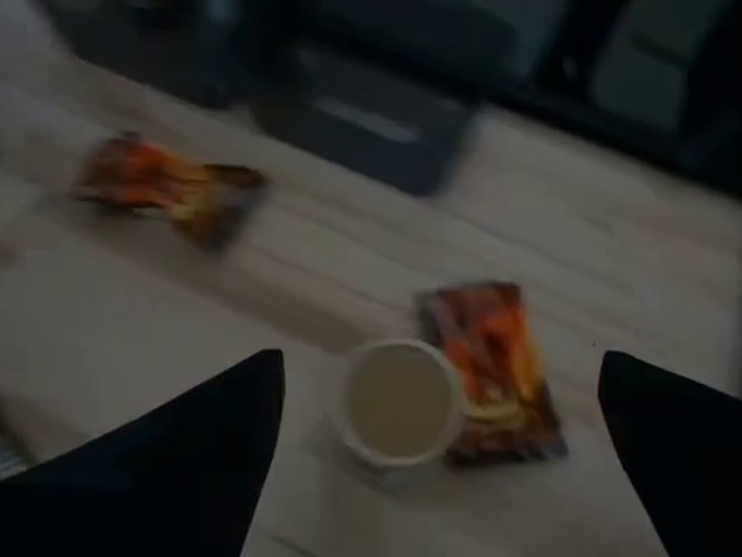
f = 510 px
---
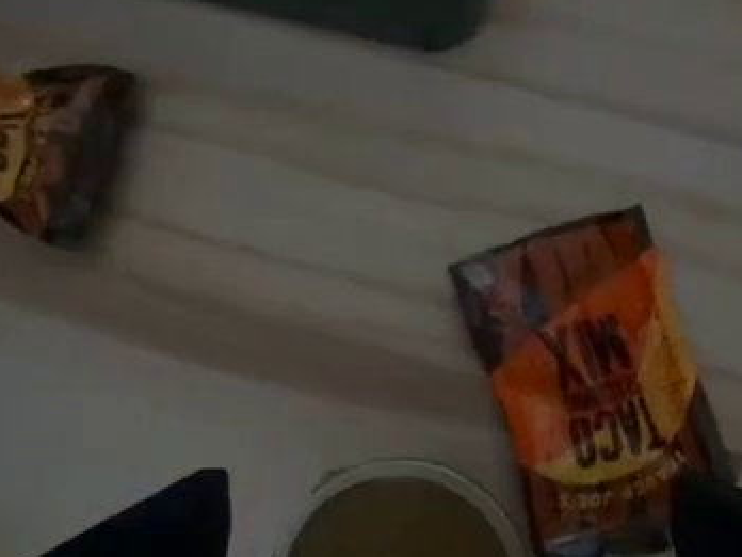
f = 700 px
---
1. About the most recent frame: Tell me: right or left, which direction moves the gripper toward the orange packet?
right
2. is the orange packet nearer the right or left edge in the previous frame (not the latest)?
right
